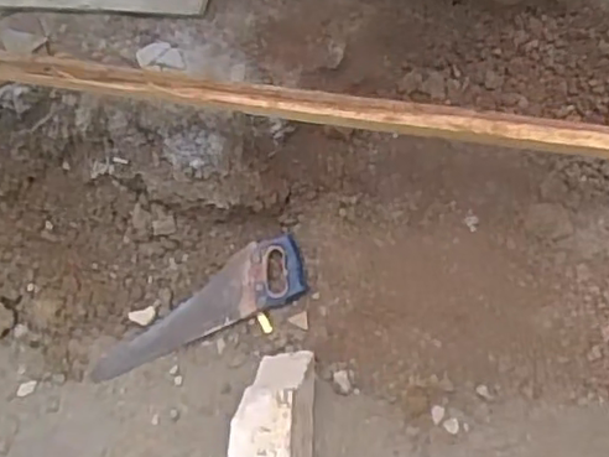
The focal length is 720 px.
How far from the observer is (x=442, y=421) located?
1.320 meters

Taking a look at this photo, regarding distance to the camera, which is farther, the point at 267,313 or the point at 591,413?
the point at 267,313

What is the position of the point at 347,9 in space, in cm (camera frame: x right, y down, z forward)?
(8.9, -45.8, 145.6)

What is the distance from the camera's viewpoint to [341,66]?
1.422 m

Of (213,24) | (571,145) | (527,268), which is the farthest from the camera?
(213,24)

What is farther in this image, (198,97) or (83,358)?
(83,358)

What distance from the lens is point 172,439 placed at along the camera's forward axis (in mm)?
1406

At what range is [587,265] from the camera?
1.308 m

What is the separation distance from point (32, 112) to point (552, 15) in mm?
1098

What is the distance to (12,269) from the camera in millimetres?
1563

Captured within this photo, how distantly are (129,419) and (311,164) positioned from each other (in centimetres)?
57.8

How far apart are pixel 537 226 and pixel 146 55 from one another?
83.9cm

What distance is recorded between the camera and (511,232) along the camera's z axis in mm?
1351

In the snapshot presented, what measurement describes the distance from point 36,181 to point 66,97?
0.196 metres

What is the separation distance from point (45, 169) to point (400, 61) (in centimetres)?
76.6

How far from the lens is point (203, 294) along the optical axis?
147.2cm

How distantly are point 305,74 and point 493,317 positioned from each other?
58.4 cm

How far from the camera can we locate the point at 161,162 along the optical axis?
55.70 inches

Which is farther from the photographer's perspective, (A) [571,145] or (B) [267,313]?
(B) [267,313]

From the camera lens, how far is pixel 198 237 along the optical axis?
4.855 ft

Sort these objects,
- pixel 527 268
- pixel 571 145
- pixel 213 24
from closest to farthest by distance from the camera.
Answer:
pixel 571 145 → pixel 527 268 → pixel 213 24

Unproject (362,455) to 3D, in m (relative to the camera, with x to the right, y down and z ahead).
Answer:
(0.103, 0.383, 1.329)

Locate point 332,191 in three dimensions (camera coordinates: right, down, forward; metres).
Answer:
(0.057, -0.079, 1.447)
